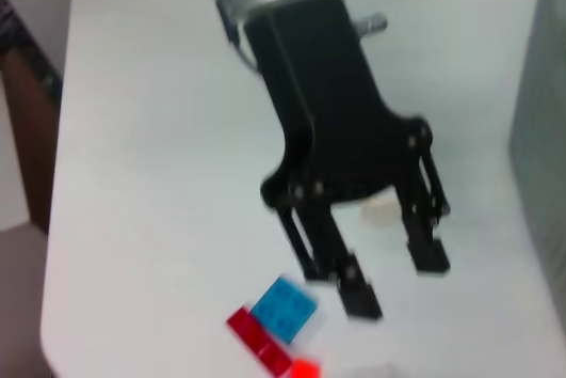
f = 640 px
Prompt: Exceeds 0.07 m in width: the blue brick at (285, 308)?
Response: No.

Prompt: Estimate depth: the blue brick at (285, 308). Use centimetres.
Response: 41.2 cm.

